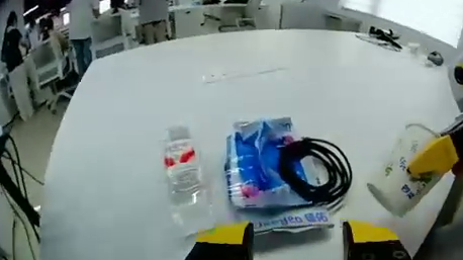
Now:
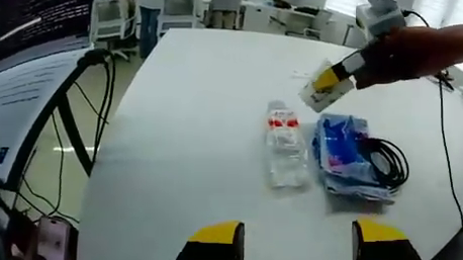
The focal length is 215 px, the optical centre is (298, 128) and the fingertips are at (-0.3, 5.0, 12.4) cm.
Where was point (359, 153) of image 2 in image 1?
[279, 168]
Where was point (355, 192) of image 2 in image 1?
[274, 228]
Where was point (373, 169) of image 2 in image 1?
[298, 187]
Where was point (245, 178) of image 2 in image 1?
[159, 232]
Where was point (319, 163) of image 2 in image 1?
[230, 196]
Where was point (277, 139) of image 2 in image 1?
[177, 178]
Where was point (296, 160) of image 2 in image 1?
[201, 199]
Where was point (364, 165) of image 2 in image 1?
[281, 189]
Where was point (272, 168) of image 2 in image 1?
[176, 216]
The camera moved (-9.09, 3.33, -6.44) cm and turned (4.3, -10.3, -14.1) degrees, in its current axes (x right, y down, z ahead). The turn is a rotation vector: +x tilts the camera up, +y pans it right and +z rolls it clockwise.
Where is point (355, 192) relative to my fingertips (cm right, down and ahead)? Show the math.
Match in image 1: (274, 228)
Lens distortion: too large to triangulate
Depth by eye ≈ 27.7 cm
Right of the camera ≈ 7.8 cm
Down from the camera ≈ 8.7 cm
From the fingertips = (right, down, depth) - fingertips = (7.8, 8.7, 27.7) - (-0.3, 5.0, 12.4) = (8.1, 3.7, 15.3) cm
Is that point where the fingertips would close? no
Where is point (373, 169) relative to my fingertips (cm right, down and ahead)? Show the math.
Match in image 1: (298, 187)
Lens distortion: too large to triangulate
Depth by eye ≈ 32.4 cm
Right of the camera ≈ 12.1 cm
Down from the camera ≈ 6.5 cm
From the fingertips = (right, down, depth) - fingertips = (12.1, 6.5, 32.4) - (-0.3, 5.0, 12.4) = (12.4, 1.5, 20.0) cm
Is that point where the fingertips would close? no
